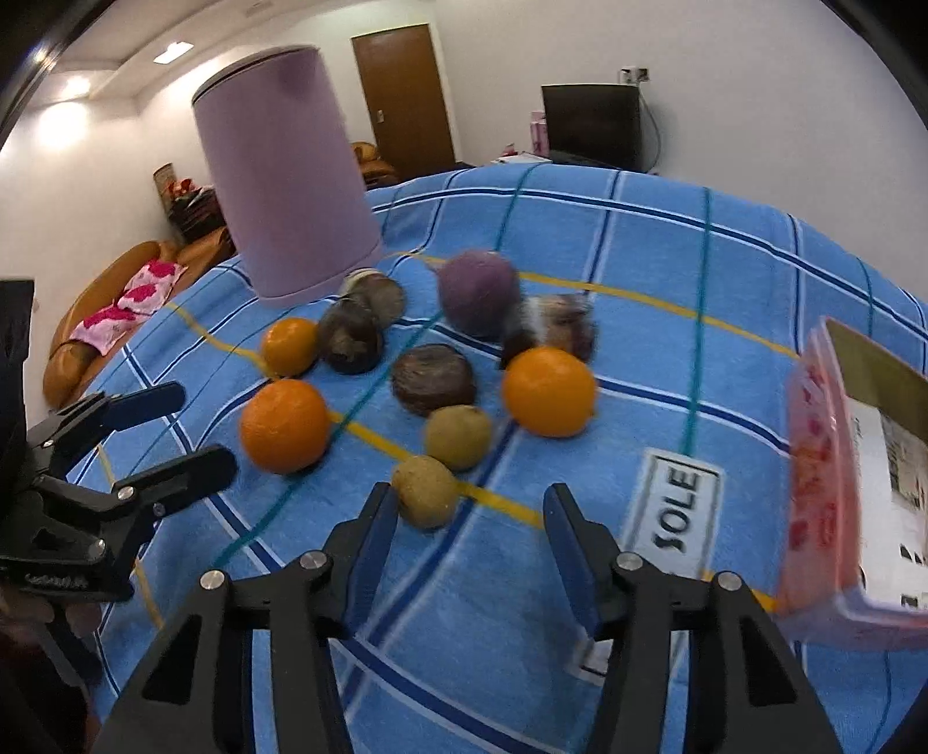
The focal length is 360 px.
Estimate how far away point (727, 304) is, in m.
0.184
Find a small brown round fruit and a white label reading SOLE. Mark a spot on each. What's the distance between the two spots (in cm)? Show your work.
Small brown round fruit: at (427, 490), depth ≈ 11.6 cm
White label reading SOLE: at (676, 493), depth ≈ 12.1 cm
Difference across the image ≈ 9.7 cm
Depth difference = 12.1 - 11.6 = 0.5 cm
Straight-line distance = sqrt(difference across the image^2 + depth difference^2) = sqrt(9.7^2 + 0.5^2) = 9.7 cm
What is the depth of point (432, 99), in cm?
300.4
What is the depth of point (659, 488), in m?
0.124
